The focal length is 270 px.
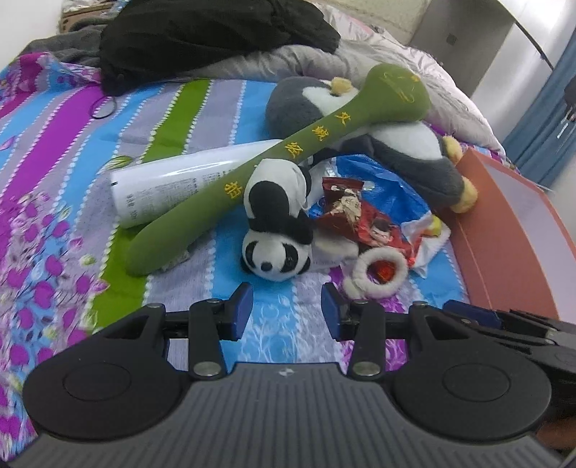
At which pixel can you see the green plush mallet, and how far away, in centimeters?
(281, 151), 26.1 centimeters

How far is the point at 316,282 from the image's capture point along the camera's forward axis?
265 millimetres

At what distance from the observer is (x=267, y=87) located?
454 mm

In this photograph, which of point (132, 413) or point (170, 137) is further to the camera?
point (170, 137)

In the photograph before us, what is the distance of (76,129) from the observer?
0.291m

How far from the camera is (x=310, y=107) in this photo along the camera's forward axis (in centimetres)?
31.3

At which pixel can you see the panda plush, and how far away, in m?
[275, 230], 0.221 m

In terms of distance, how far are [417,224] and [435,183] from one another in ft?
0.215

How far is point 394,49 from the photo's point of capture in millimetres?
853

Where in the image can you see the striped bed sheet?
[53,151]

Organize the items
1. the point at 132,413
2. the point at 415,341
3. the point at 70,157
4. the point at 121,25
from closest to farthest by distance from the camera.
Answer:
the point at 132,413 → the point at 415,341 → the point at 70,157 → the point at 121,25

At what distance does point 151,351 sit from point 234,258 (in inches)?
7.66

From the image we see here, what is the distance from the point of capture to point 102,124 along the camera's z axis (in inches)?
12.14

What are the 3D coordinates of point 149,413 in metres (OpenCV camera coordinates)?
(-0.029, 0.039, 0.041)

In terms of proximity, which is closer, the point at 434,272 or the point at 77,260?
the point at 77,260

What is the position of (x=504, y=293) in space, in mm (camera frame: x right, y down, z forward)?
(273, 84, 250)

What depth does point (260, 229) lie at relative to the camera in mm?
221

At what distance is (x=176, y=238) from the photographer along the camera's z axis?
0.225 m

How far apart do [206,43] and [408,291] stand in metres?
0.496

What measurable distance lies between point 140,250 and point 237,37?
0.407m
